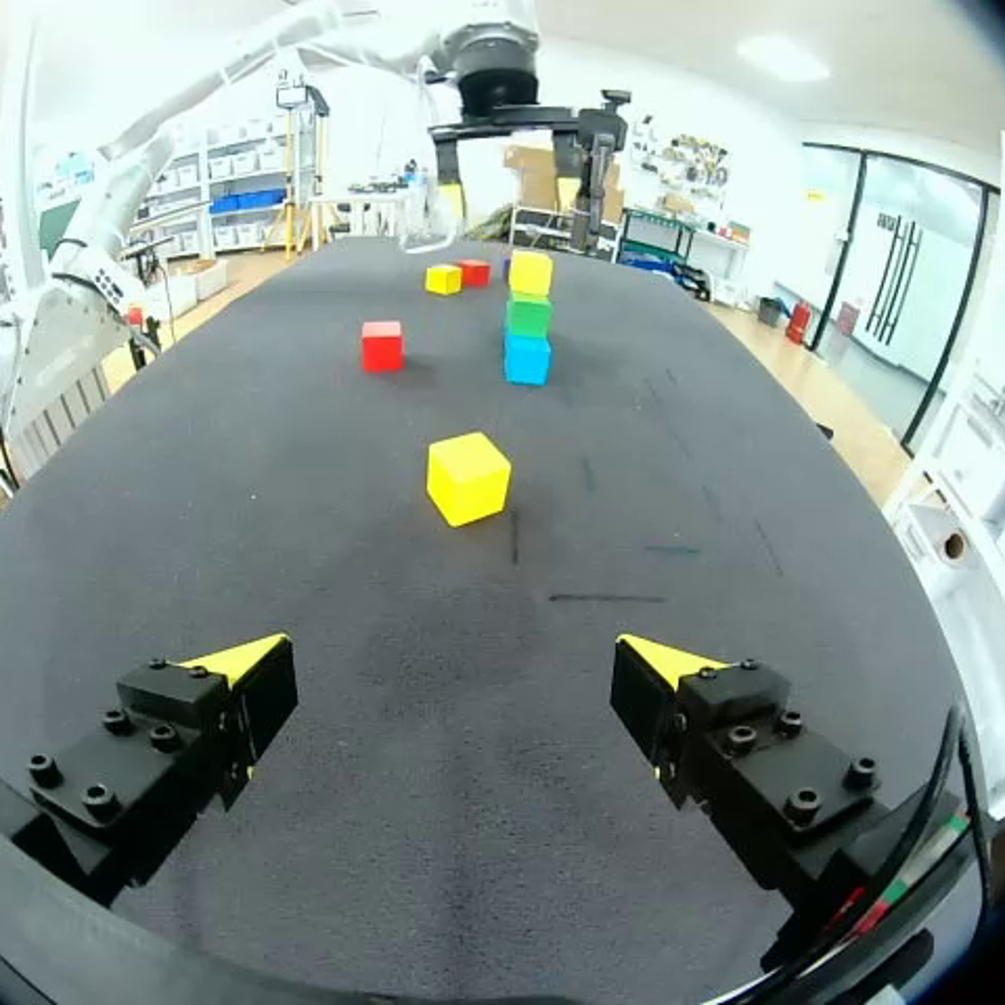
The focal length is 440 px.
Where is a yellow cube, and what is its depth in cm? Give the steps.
Position in the image: (467, 470)
Edges: (457, 438), (480, 517)
Apparent size = √((480 − 457)² + (517 − 438)²) = 82 px
Real size ≈ 4.0 cm
Depth = focal length × real size ÷ apparent size = 440 × 4.0 ÷ 82 = 21.5 cm
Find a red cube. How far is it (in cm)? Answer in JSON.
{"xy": [384, 340], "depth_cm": 31.9}
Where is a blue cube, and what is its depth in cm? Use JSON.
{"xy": [528, 354], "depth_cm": 32.1}
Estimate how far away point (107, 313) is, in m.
0.46
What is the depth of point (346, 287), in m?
0.49
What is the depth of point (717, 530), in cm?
22.5
